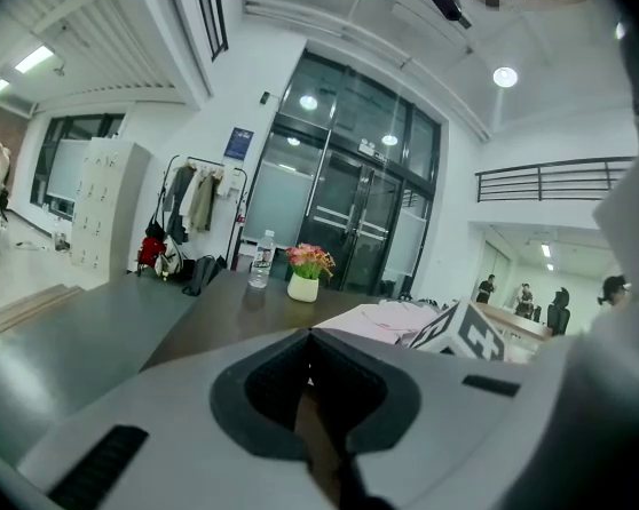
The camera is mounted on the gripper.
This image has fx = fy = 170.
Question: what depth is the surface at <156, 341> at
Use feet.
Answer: Approximately 3.0 ft.

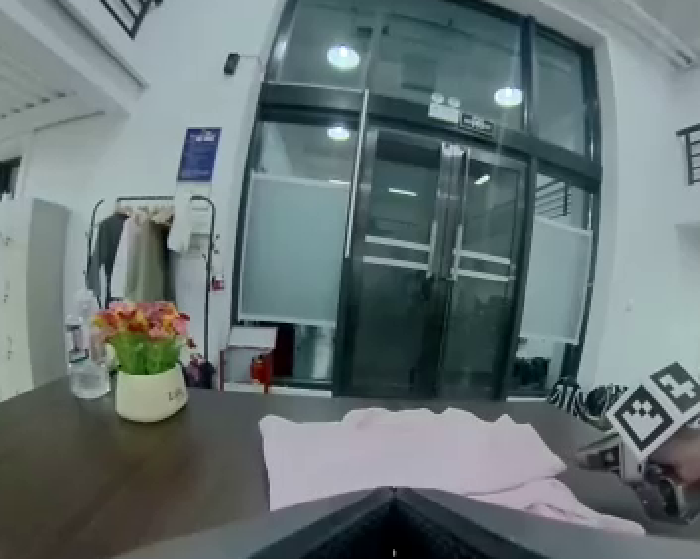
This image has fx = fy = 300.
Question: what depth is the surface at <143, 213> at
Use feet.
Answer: Approximately 6.2 ft.

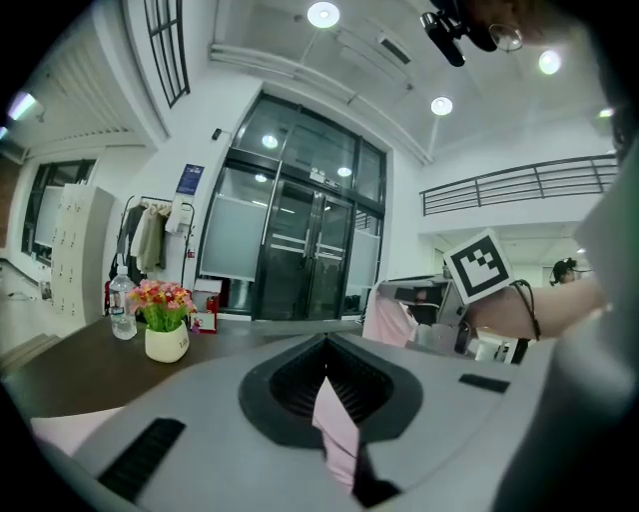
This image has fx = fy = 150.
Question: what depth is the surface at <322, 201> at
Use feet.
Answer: Approximately 9.0 ft.

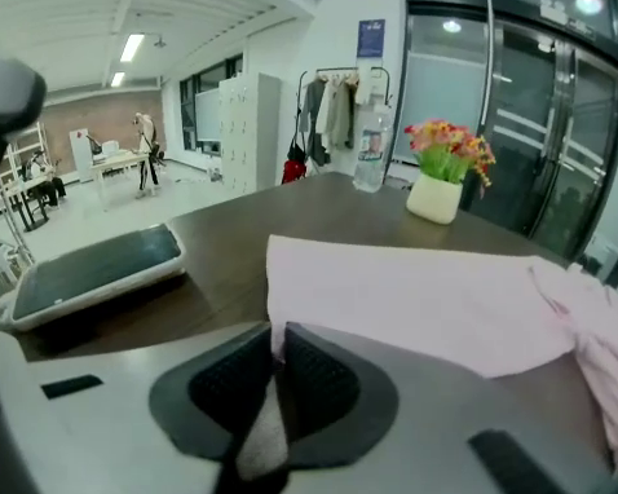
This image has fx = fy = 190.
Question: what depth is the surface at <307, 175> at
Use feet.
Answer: Approximately 6.7 ft.

